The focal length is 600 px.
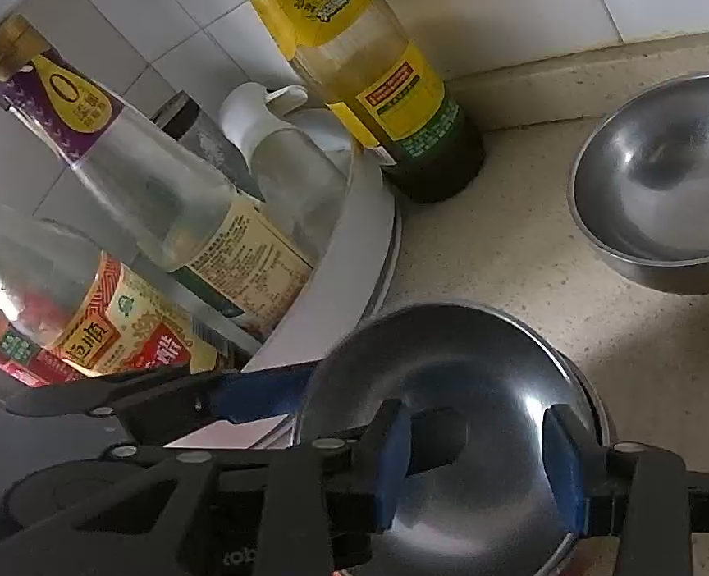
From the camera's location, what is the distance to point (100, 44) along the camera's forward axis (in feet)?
1.696

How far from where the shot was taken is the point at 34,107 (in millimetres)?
244

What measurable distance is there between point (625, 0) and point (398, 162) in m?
0.164

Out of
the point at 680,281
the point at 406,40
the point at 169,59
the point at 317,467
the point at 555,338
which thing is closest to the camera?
the point at 317,467

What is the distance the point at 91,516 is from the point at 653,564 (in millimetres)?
71

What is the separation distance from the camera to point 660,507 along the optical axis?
0.232ft

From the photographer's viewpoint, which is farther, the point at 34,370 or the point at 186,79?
the point at 186,79

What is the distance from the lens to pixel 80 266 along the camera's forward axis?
288mm

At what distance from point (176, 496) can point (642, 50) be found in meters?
0.315

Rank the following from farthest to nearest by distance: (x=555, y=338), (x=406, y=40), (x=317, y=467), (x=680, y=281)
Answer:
(x=406, y=40) → (x=555, y=338) → (x=680, y=281) → (x=317, y=467)

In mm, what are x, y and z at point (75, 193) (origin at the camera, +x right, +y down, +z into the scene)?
(-252, -81, 503)

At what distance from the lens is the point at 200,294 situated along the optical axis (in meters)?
0.319

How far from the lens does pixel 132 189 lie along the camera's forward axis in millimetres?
288

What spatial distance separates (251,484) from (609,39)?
0.313 meters

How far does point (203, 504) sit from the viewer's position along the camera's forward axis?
3.18 inches

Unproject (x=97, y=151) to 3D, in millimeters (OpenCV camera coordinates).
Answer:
(-123, -62, 267)

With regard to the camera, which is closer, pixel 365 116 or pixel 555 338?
pixel 555 338

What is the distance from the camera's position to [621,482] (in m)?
0.089

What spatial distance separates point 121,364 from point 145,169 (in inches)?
3.83

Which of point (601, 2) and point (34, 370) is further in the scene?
point (34, 370)

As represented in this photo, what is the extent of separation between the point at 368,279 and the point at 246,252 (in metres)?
0.078

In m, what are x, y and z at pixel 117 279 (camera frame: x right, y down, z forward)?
(-0.122, -0.004, 0.298)

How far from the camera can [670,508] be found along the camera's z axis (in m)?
0.070
